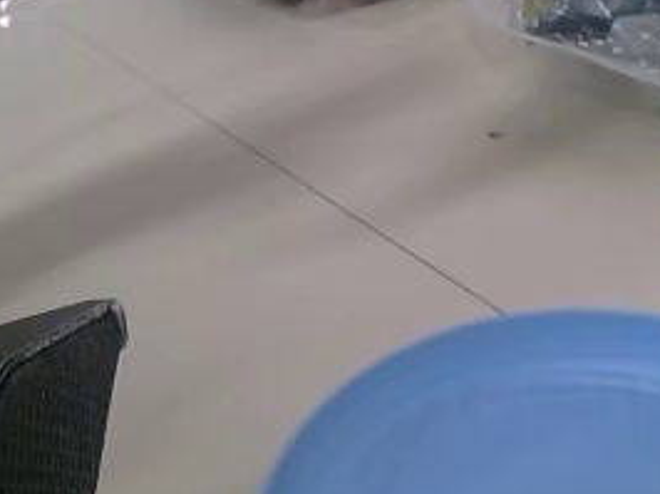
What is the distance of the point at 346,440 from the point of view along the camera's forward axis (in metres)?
0.34

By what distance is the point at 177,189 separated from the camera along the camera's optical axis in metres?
0.52

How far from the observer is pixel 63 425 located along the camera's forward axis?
83mm

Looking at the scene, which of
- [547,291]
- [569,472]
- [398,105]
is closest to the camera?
[569,472]

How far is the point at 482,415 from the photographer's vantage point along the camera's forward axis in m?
0.34

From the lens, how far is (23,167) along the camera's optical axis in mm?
559

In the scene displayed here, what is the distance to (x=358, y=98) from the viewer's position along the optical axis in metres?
0.58

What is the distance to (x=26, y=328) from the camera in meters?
0.09

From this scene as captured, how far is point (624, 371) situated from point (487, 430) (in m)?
0.05

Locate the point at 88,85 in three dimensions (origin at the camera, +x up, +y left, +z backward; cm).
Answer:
(10.5, 15.8, -64.0)

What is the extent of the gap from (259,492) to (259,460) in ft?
0.05

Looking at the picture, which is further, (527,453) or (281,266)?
(281,266)

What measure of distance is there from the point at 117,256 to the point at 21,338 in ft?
1.29

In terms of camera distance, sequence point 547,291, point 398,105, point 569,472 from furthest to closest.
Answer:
point 398,105
point 547,291
point 569,472

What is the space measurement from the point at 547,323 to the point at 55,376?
11.57 inches

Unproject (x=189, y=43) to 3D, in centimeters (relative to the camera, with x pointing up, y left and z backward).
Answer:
(13.8, 9.6, -67.1)

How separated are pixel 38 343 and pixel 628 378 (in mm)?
294

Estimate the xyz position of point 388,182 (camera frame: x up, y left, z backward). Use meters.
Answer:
(0.032, -0.029, -0.498)

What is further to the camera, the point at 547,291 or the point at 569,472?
the point at 547,291

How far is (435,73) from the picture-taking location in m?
0.59

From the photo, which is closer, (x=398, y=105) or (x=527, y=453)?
(x=527, y=453)

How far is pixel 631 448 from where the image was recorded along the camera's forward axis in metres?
0.32

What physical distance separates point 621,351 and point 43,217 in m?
0.31
